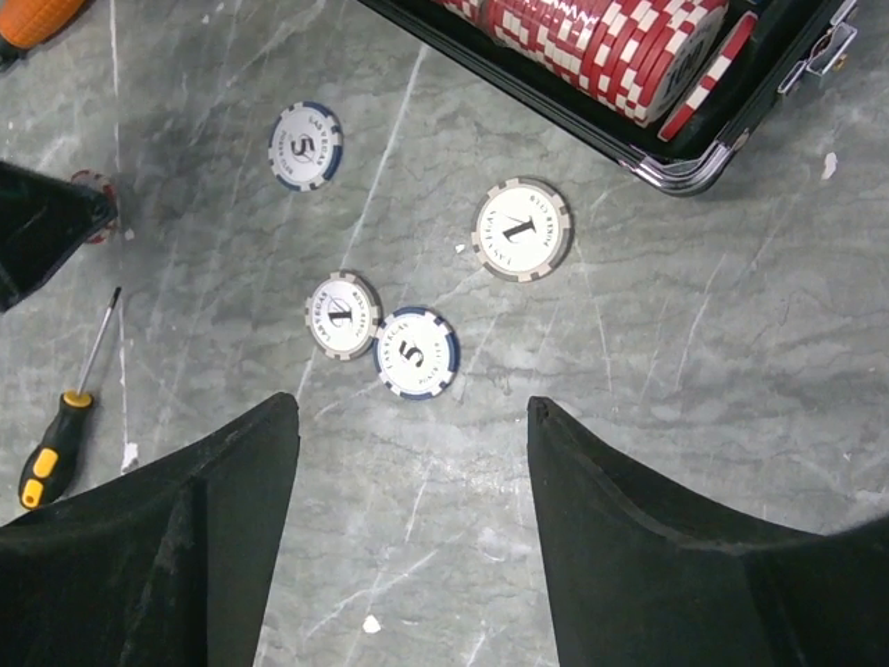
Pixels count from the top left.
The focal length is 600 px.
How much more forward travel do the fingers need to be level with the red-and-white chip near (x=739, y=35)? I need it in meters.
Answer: 0.080
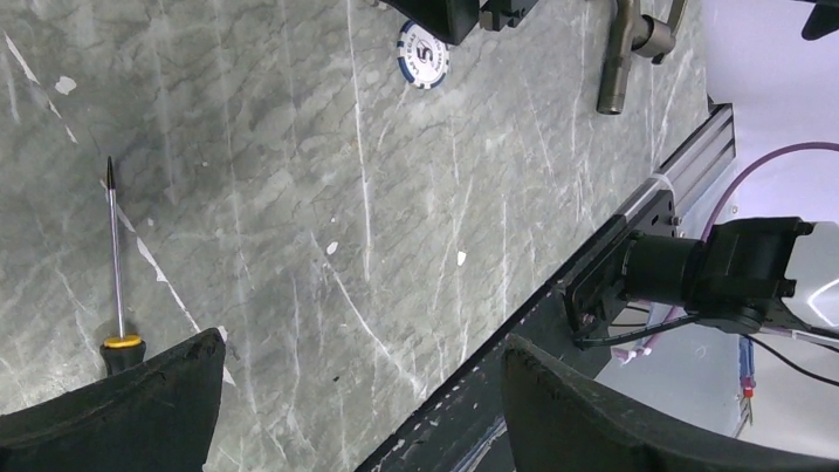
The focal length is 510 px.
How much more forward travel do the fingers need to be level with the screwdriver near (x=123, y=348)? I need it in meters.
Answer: 0.029
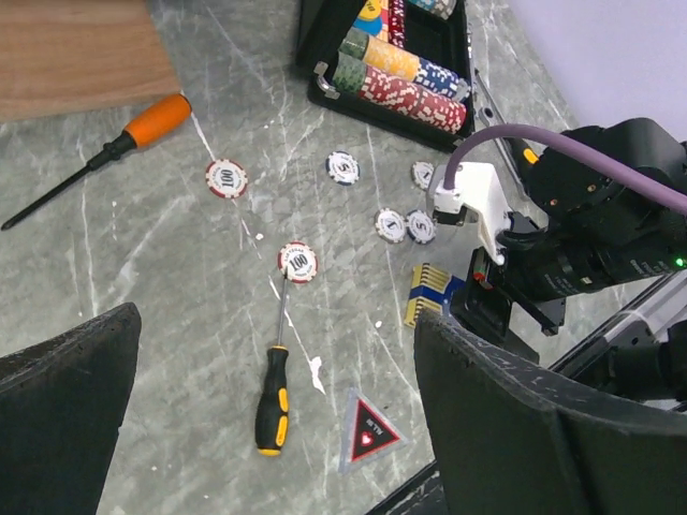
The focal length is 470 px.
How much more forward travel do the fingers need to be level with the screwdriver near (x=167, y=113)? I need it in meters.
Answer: 0.273
